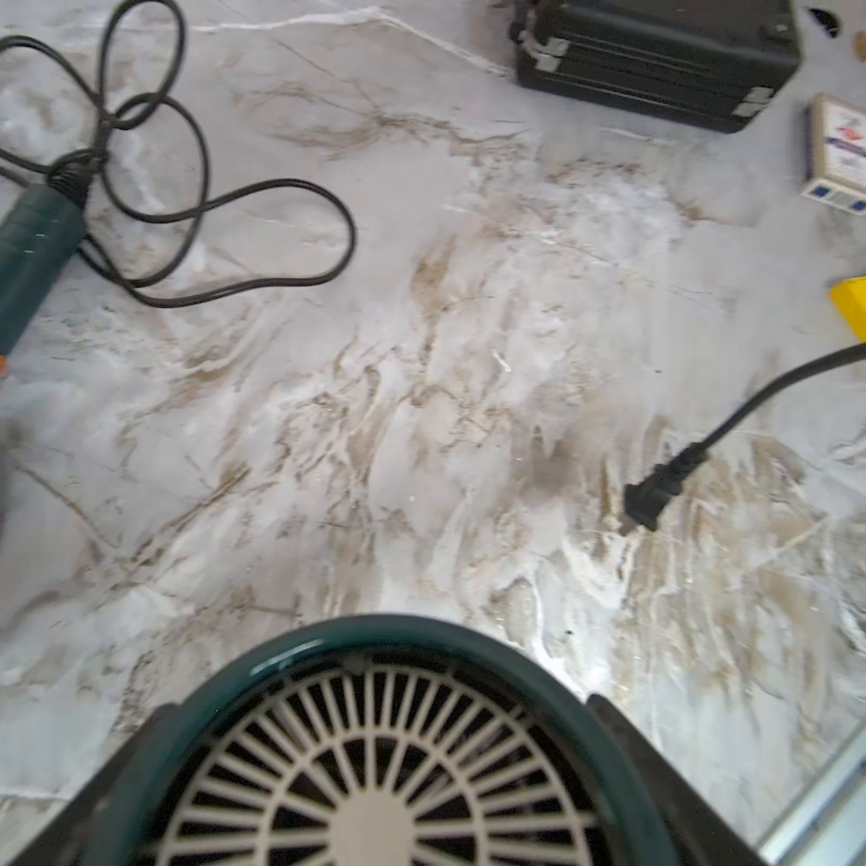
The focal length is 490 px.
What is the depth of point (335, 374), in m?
0.310
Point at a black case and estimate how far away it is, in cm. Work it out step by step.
Position in the image: (692, 61)
Endpoints: (517, 66), (798, 66)
Span in the image = 798 - 517 = 281 px
Physical span ≈ 20.9 cm
Distance = focal length · physical span / span in the image = 490 · 20.9 / 281 = 36.4 cm
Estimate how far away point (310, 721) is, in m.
0.072
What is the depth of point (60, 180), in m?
0.278
